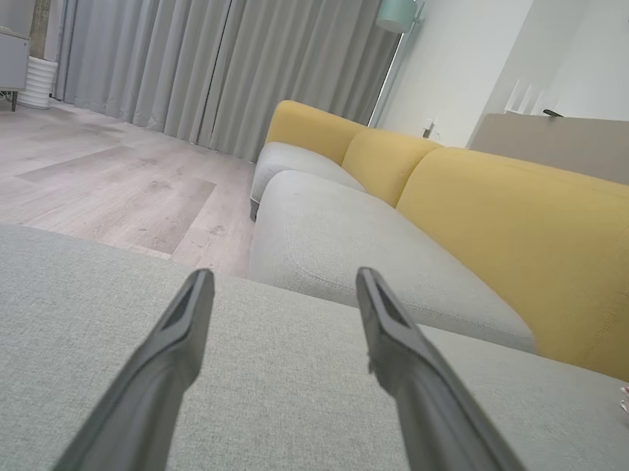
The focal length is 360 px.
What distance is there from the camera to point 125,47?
10.385 ft

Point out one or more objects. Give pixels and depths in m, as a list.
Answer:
- teal lamp [399, 10]: 2.912 m

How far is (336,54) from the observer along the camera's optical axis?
346.7cm

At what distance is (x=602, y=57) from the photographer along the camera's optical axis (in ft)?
5.340

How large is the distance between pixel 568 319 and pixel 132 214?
4.711ft

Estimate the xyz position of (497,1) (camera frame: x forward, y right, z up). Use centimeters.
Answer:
(204.9, 97.9, 126.6)

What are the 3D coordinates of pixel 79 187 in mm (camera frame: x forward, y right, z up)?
(1483, -1014, 211)

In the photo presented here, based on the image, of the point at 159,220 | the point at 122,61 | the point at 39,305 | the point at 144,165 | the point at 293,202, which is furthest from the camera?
the point at 122,61

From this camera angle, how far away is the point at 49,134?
206.8cm

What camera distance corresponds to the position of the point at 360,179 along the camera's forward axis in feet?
7.499

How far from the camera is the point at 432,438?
6.2 cm

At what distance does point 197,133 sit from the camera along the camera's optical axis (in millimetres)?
3478

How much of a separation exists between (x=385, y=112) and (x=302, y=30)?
107.0 cm

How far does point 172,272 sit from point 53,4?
3.505 metres

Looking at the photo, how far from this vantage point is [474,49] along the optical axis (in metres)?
2.135

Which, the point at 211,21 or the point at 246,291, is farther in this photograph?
the point at 211,21

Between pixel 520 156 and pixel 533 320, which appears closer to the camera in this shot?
pixel 533 320

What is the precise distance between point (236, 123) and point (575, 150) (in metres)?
2.870
